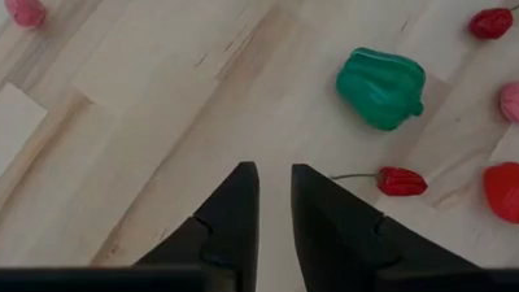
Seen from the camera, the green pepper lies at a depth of 26.2 cm.
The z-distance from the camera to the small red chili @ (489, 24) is 28.6 cm.
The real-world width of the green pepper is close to 5.1 cm.
